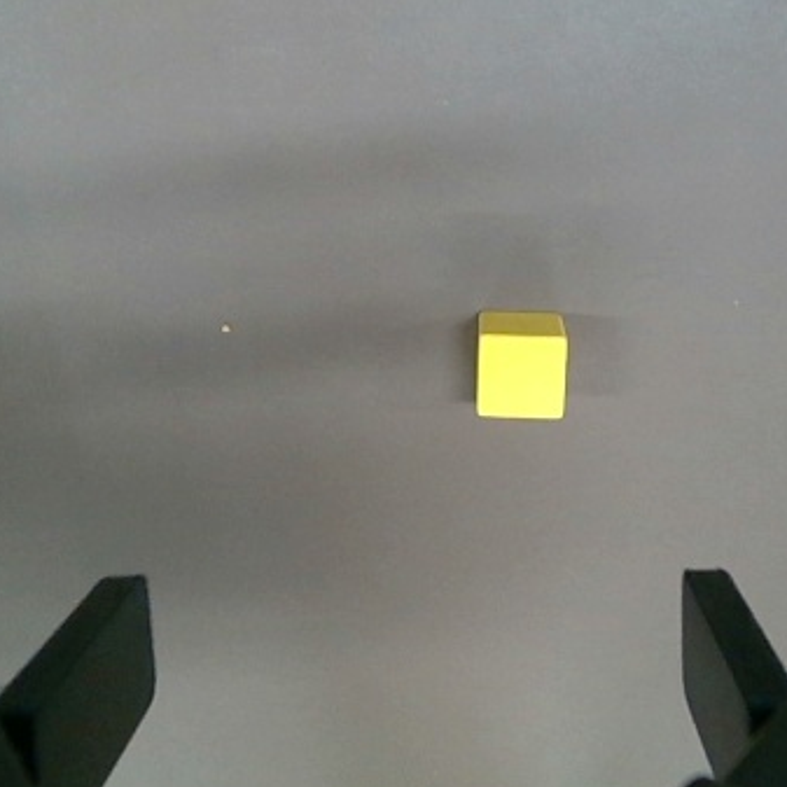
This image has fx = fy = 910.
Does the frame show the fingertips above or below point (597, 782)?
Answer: above
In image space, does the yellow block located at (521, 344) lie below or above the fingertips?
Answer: above
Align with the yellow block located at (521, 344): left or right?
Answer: right
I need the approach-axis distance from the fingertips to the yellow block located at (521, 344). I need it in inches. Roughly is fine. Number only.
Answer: 14
